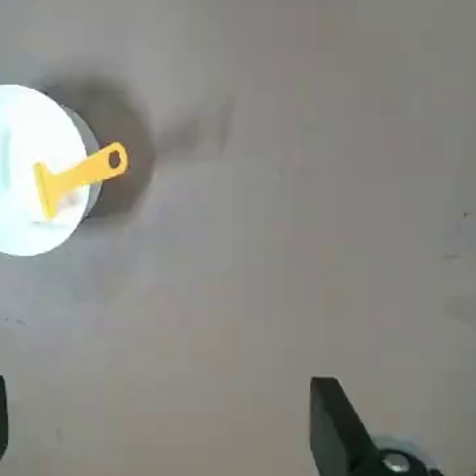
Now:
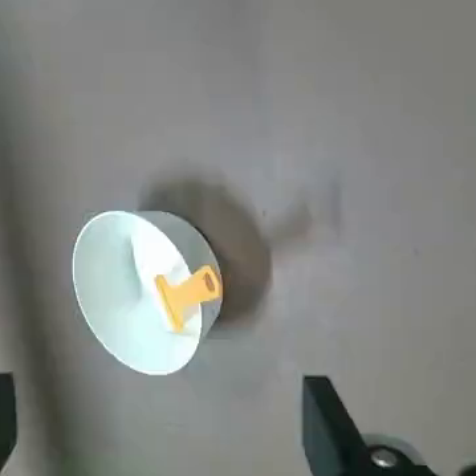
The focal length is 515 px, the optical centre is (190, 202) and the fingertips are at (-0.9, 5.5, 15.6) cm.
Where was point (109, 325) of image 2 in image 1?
out of view
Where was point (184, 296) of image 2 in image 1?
[70, 180]
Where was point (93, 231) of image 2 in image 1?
out of view
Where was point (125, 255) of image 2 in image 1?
[3, 138]
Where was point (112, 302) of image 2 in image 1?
out of view
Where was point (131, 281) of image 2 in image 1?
[3, 167]
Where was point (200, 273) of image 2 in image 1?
[104, 151]
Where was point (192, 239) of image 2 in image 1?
[85, 130]
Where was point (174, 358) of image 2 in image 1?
[38, 244]
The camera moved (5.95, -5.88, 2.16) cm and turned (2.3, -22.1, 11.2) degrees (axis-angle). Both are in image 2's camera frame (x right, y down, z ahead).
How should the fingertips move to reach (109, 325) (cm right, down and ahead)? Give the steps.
Match in image 1: out of view, so can't triangulate
Depth ≈ 39.1 cm
Right of the camera = (x - centre x) * depth / focal length = (109 - 190) * 39.1 / 515 = -6.1 cm
Down from the camera = (y - centre y) * depth / focal length = (325 - 202) * 39.1 / 515 = 9.3 cm
Offset = (right, down, depth) - fingertips = (-6.1, 9.3, 39.1) - (-0.9, 5.5, 15.6) = (-5.2, 3.8, 23.5) cm
Between the fingers? no
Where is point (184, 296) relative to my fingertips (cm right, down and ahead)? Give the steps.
Match in image 1: (70, 180)
Lens distortion: small
With the camera's turn undone = (70, 180) rotated by (-2.3, 22.1, -11.2) degrees = (270, 205)
Shift in y = 205 - 296 = -91 px
Pixels from centre = 205 - 202 = 3 px
Depth = (focal length * move down - pixels from centre * move ahead) / shift = (515 * (-5.88) - 3 * 2.16) / (-91) = (-3028.2 - 6.48) / (-91) = -3034.68 / (-91) = 33.3 cm
Right of the camera = (x - centre x) * depth / focal length = (184 - 190) * 33.3 / 515 = -0.4 cm
Down from the camera = (y - centre y) * depth / focal length = (296 - 202) * 33.3 / 515 = 6.1 cm
Offset = (right, down, depth) - fingertips = (-0.4, 6.1, 33.3) - (-0.9, 5.5, 15.6) = (0.5, 0.6, 17.7) cm
Between the fingers? no
